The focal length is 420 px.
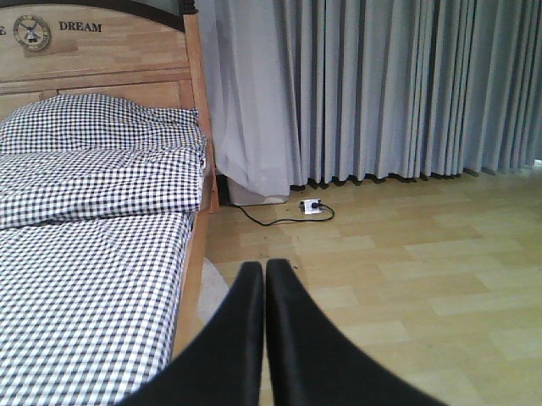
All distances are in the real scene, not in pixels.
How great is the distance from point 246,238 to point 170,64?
0.929 m

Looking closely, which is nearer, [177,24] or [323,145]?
[177,24]

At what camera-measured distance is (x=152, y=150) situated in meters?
1.607

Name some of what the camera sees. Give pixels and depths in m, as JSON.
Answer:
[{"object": "curtains", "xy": [381, 85], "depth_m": 2.423}]

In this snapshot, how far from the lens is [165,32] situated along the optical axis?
2.002 metres

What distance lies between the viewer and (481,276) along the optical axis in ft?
5.606

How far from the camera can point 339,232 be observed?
209.3 centimetres

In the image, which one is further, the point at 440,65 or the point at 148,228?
the point at 440,65

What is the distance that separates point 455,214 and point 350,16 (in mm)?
1182

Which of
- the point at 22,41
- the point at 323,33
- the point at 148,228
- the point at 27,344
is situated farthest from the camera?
the point at 323,33

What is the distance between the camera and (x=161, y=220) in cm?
122.9

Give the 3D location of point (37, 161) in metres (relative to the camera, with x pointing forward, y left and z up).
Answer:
(1.497, 0.796, 0.083)

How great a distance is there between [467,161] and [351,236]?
1092 mm

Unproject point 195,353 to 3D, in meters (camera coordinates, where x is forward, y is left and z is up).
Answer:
(0.075, 0.012, -0.030)

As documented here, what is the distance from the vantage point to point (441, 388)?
4.039 ft

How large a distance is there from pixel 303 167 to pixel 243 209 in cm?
45.0

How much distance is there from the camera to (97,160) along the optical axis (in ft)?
4.860

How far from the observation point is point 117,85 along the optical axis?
2.064 meters
